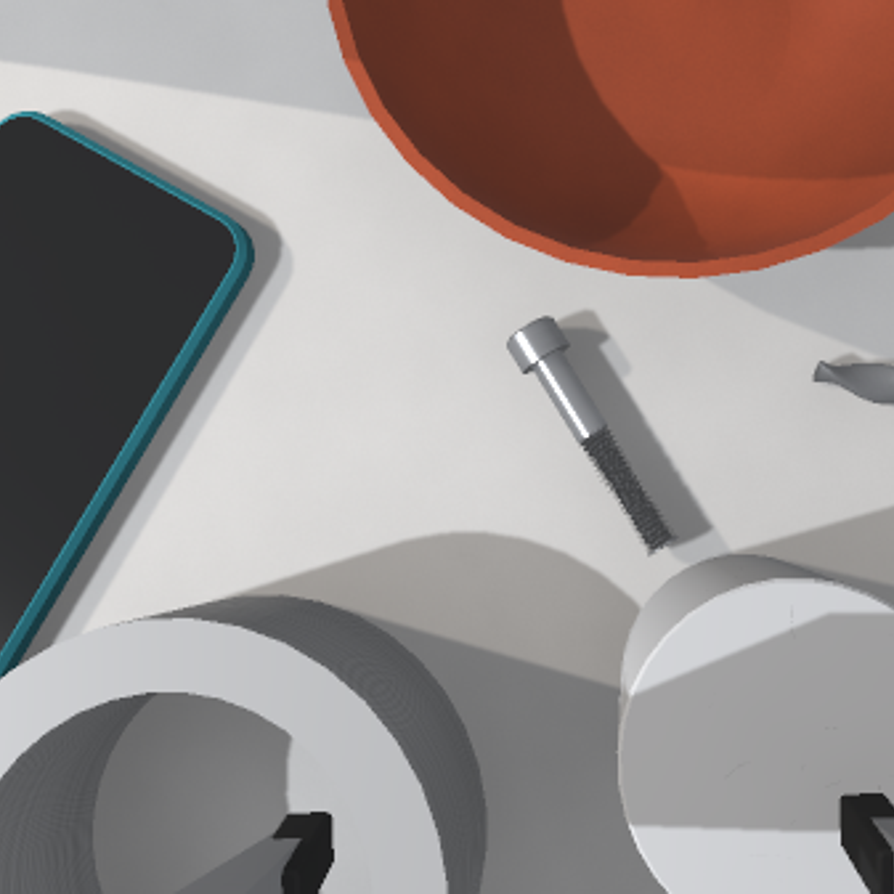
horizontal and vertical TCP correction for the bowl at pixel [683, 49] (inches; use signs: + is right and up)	(0.9, 5.6)
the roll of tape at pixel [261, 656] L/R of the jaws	left
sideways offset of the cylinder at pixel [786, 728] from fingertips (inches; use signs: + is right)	1.2
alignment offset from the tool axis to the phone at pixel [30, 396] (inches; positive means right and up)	(-4.9, 2.4)
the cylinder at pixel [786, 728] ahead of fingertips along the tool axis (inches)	0.3
